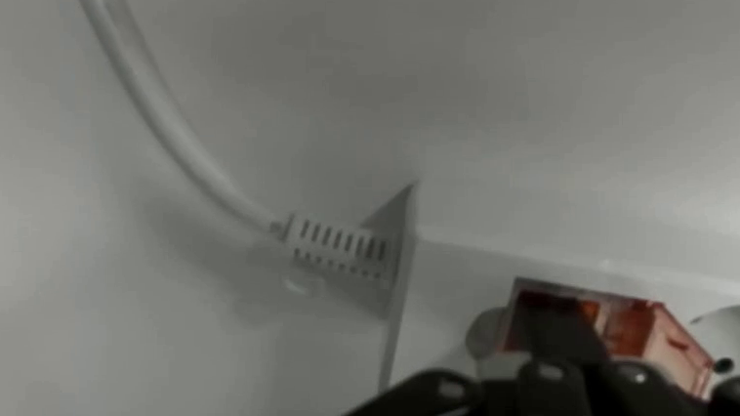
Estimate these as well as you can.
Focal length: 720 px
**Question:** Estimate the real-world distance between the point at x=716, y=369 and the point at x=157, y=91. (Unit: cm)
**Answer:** 16.6 cm

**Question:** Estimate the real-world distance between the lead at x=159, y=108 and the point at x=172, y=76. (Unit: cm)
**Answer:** 0.9 cm

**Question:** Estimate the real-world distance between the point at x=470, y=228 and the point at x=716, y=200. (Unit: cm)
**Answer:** 7.3 cm

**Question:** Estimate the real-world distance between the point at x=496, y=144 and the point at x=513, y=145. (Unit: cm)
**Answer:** 0.5 cm

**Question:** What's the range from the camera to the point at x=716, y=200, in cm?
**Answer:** 19.1 cm

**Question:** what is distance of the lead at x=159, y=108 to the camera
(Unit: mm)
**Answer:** 194 mm

